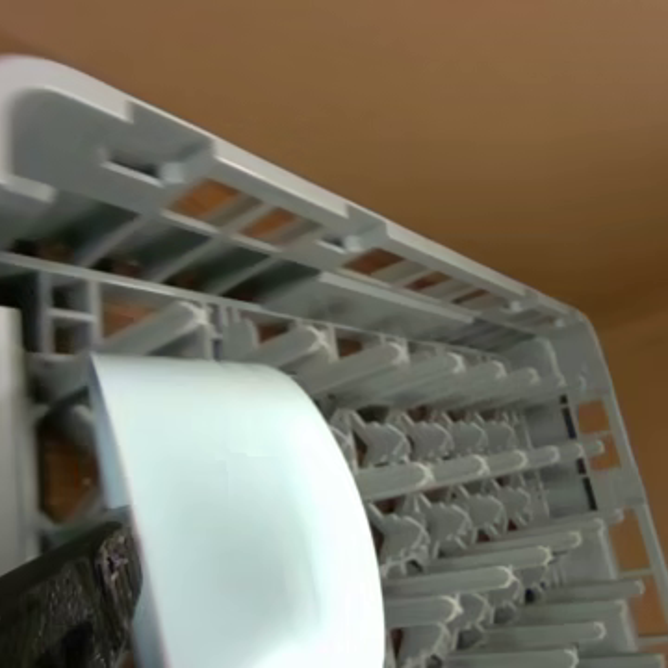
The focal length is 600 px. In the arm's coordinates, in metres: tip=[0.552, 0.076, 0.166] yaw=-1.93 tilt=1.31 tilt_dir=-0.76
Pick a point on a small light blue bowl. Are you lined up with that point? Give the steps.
Small light blue bowl: at (236, 511)
Where the gripper would land if lowered straight down: (254, 588)
Offset right in the picture ≈ -0.005 m
Offset up in the picture ≈ 0.014 m
Picture right, in the arm's axes = (cos(yaw), sin(yaw)) = (cos(-1.93), sin(-1.93)) = (-0.352, -0.936)
Picture up, in the arm's axes = (-sin(yaw), cos(yaw)) = (0.936, -0.352)
Move = offset right · picture right + offset up · picture up = -0.005 · (-0.352, -0.936) + 0.014 · (0.936, -0.352) = (0.015, 0.000) m
Target = tip + move = (0.552, 0.076) + (0.015, 0.000) = (0.567, 0.076) m
Distance to move = √(0.015² + 0.000²) = 0.015 m
Lined up (within 0.02 m)? 0.015 < 0.02, so yes
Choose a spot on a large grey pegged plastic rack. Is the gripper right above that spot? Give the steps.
Large grey pegged plastic rack: at (468, 373)
Where the gripper would land if lowered straight down: (254, 588)
Offset right in the picture ≈ 0.222 m
Offset up in the picture ≈ 0.204 m
Picture right, in the arm's axes = (cos(yaw), sin(yaw)) = (cos(-1.93), sin(-1.93)) = (-0.352, -0.936)
Picture up, in the arm's axes = (-sin(yaw), cos(yaw)) = (0.936, -0.352)
Move = offset right · picture right + offset up · picture up = 0.222 · (-0.352, -0.936) + 0.204 · (0.936, -0.352) = (0.113, -0.280) m
Target = tip + move = (0.552, 0.076) + (0.113, -0.280) = (0.665, -0.204) m
Distance to move = √(0.113² + (-0.280)²) = 0.302 m
Lined up (within 0.02 m)? 0.302 ≥ 0.02, so no
